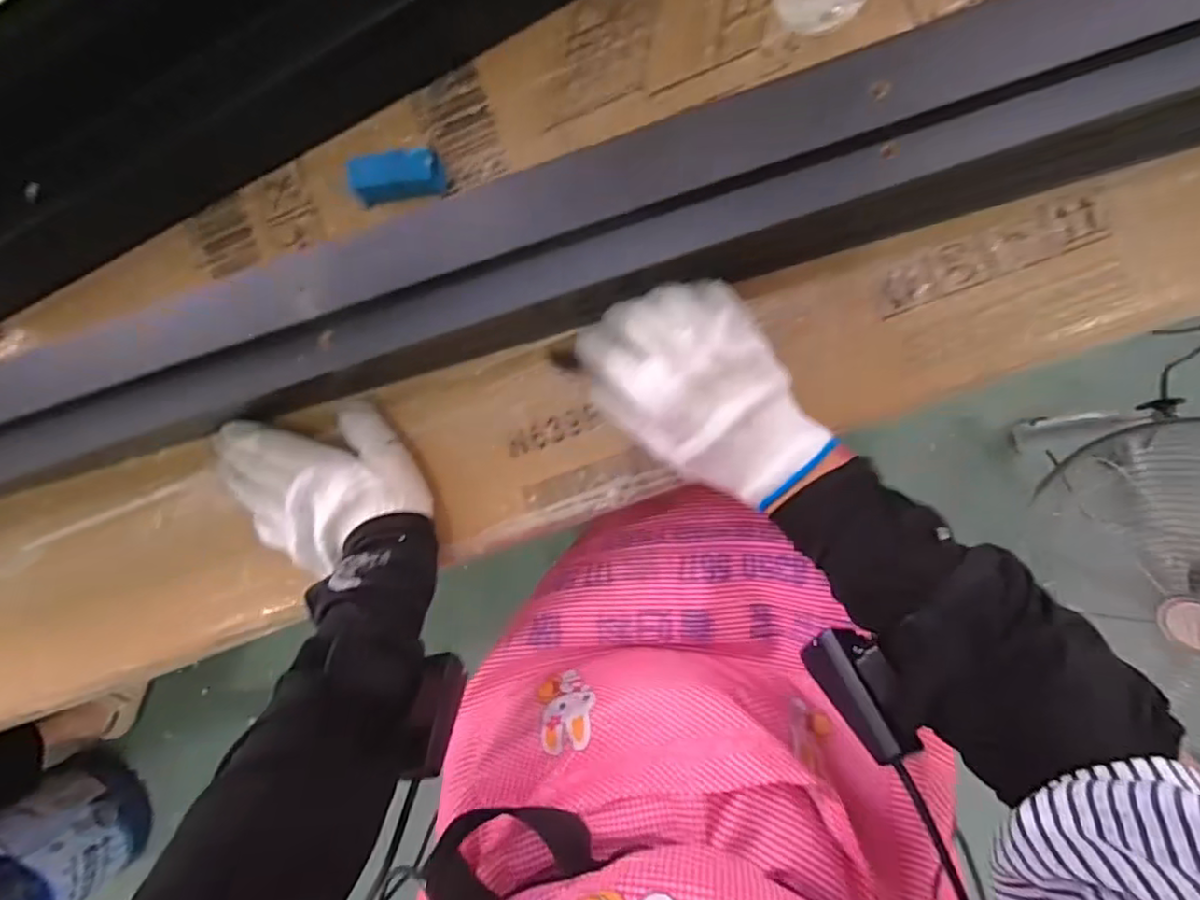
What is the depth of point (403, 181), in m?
0.407
